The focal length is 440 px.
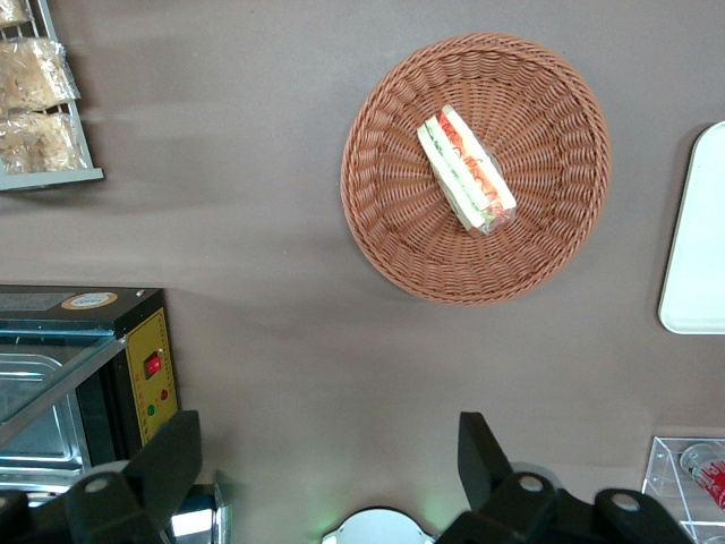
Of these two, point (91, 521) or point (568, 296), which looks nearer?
point (91, 521)

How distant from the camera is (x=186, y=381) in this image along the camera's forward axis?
640mm

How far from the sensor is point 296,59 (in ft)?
1.66

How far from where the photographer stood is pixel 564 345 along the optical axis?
23.55 inches

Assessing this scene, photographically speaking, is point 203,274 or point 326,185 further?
point 203,274

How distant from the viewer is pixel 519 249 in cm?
54.0

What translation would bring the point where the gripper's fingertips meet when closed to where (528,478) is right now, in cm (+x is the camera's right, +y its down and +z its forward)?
(5.1, -0.4, -5.9)

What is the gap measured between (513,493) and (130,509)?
85 millimetres

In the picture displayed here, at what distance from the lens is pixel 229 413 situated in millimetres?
653

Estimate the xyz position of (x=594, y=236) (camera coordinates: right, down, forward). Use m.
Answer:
(0.288, -0.053, 0.552)

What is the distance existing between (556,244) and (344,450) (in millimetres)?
422

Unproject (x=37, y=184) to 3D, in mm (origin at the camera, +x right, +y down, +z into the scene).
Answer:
(-374, -107, 498)

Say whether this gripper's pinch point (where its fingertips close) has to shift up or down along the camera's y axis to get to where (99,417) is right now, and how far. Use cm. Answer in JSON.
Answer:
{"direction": "down", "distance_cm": 10.8}

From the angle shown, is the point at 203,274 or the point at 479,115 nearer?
the point at 479,115

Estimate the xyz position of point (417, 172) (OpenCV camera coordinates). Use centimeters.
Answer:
(6.2, -12.5, 52.3)

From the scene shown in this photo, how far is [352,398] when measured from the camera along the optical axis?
636 mm

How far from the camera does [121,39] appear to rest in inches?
19.93

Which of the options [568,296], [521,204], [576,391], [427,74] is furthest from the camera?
[576,391]

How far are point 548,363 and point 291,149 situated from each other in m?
0.45

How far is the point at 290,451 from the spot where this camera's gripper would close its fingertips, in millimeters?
558

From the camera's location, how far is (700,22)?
47.7 centimetres

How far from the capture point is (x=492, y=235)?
54.6 centimetres

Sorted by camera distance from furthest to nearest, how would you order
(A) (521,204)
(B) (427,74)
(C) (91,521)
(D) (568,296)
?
1. (D) (568,296)
2. (A) (521,204)
3. (B) (427,74)
4. (C) (91,521)

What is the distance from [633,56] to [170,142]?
0.55 metres

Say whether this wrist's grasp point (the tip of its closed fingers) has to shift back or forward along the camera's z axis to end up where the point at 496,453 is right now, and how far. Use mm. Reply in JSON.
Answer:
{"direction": "back", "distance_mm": 45}

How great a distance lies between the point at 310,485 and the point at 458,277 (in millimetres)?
409

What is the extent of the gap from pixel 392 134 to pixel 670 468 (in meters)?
0.63
